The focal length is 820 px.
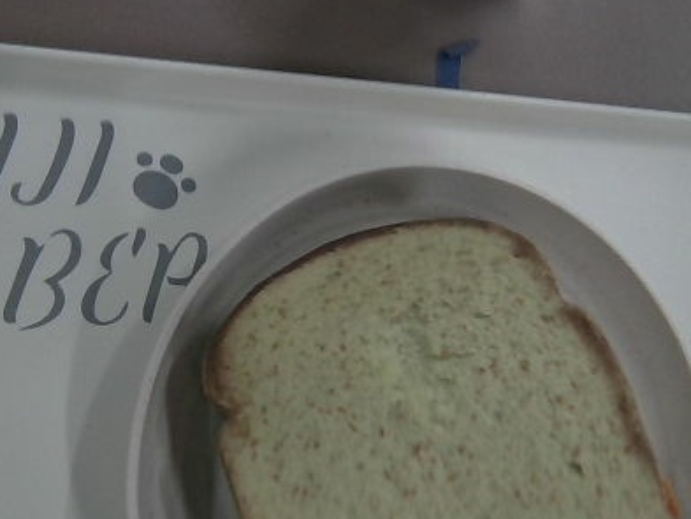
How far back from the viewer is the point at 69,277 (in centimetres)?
24.5

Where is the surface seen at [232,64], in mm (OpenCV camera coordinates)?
(-39, -68, 281)

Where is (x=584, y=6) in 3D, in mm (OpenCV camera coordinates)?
(101, -107, 349)

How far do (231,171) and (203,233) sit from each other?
0.024 metres

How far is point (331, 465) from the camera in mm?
223

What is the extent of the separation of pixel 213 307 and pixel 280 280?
3.6 cm

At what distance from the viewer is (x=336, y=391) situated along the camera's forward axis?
0.227m

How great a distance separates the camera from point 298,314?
230 mm

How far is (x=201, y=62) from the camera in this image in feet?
0.908

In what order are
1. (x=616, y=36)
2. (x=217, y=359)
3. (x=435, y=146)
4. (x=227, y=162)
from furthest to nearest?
(x=616, y=36) > (x=435, y=146) > (x=227, y=162) > (x=217, y=359)

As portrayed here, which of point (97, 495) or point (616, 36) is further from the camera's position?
point (616, 36)

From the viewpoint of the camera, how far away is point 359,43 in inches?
11.91

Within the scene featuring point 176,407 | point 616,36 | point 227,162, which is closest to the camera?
point 176,407

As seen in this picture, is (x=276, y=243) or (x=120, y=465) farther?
(x=276, y=243)

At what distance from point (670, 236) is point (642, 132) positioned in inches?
1.72

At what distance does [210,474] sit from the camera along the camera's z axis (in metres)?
0.249

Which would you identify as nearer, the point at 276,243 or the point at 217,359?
the point at 217,359

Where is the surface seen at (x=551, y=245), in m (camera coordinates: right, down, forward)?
(0.075, -0.005, 0.304)

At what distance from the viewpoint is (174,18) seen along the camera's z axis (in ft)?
0.906

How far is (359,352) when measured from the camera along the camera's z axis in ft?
0.755

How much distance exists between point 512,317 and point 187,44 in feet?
0.463

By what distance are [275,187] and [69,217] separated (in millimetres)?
69
